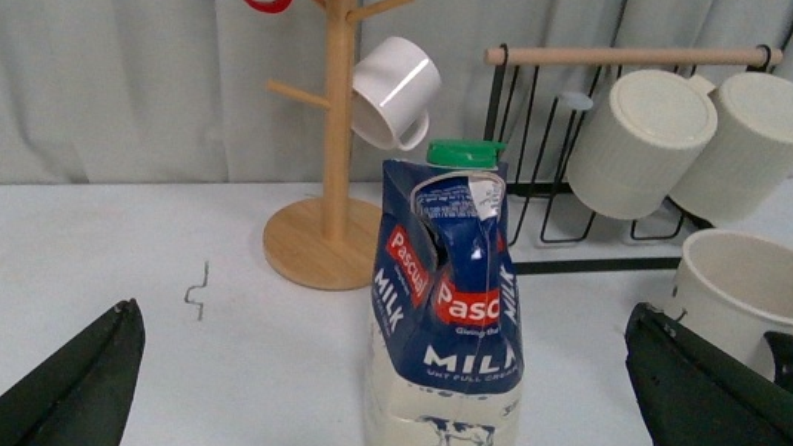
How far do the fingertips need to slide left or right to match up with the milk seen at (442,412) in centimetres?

4.8 centimetres to the right

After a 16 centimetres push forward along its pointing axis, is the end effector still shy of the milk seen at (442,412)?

No

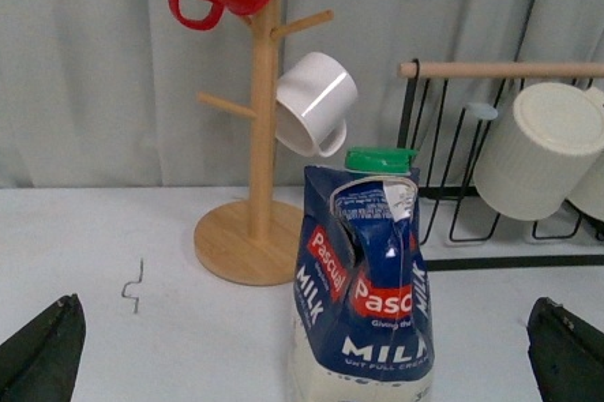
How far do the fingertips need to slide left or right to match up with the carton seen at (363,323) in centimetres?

4.2 centimetres to the right

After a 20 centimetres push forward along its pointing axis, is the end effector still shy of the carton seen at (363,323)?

No

